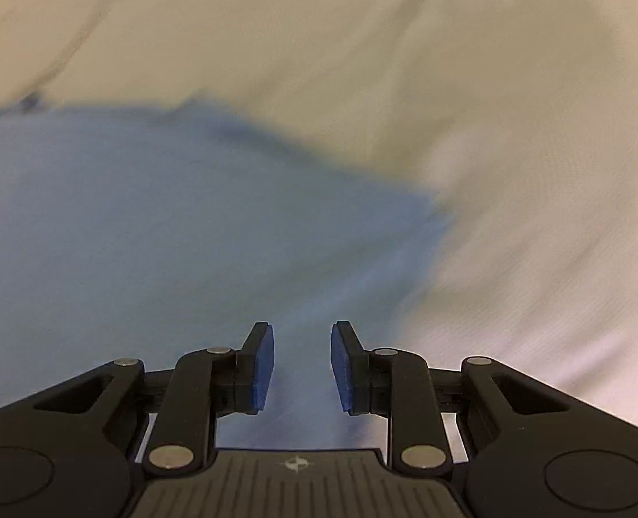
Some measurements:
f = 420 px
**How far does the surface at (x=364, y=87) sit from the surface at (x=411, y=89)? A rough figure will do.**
3 cm

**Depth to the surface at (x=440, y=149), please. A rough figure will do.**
26 cm

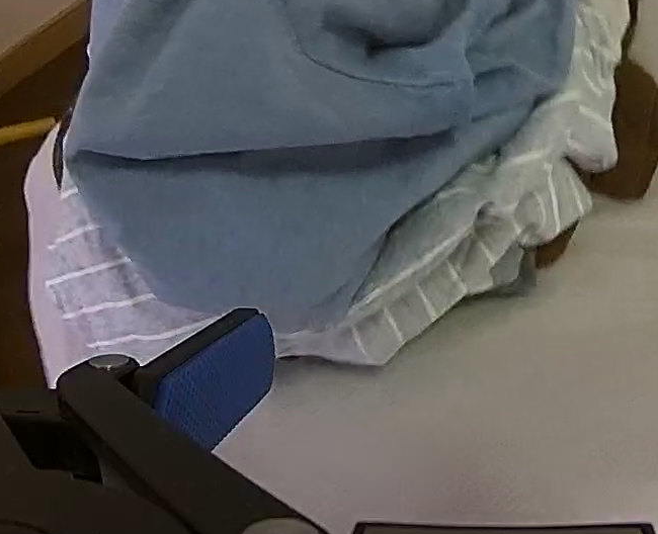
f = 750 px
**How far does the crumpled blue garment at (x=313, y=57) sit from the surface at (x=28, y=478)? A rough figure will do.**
21 cm

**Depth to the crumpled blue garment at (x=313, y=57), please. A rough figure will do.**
26 cm

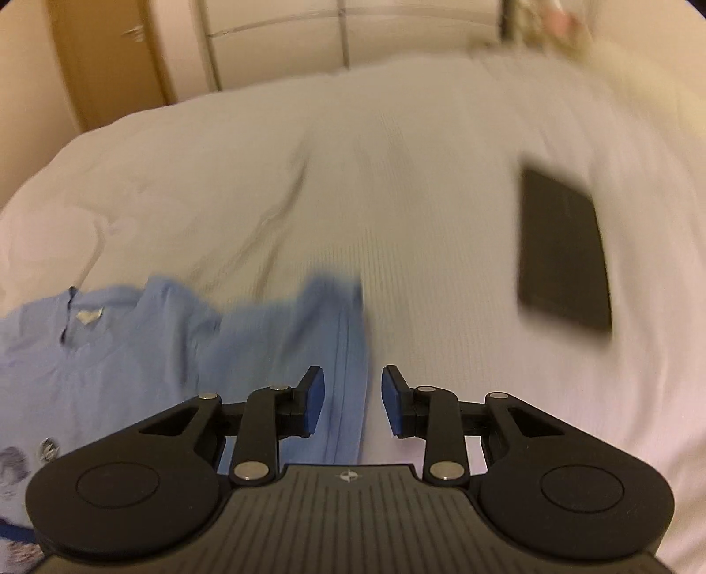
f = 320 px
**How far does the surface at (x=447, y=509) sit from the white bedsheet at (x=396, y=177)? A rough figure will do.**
24 cm

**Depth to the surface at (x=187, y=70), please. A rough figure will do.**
144 cm

